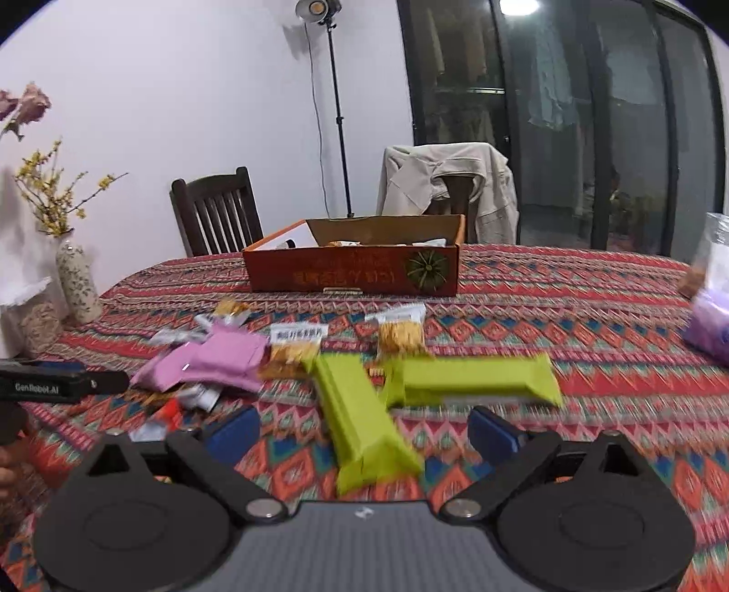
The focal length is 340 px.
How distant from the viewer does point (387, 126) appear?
5.382ft

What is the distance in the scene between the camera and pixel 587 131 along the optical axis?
4.729 feet

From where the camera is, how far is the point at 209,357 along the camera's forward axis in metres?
0.288

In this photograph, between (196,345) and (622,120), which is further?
(622,120)

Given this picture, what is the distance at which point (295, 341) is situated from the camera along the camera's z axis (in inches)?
13.29

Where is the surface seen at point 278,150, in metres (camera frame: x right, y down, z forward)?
(-0.406, -0.827, 1.371)

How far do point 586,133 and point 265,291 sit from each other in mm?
2067

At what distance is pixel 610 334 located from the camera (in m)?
0.314

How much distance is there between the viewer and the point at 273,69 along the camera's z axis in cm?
122.6

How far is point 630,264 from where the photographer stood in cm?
50.1

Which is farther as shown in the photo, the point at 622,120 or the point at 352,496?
the point at 622,120

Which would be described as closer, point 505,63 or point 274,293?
point 274,293

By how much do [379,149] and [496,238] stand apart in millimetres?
926

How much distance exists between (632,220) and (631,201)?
0.130m

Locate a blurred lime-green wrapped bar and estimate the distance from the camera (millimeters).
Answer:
[365, 423], 220 millimeters

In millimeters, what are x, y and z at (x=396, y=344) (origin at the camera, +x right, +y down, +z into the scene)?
(28, 14, 307)

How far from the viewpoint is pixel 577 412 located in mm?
226

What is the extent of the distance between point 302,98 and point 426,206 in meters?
0.999
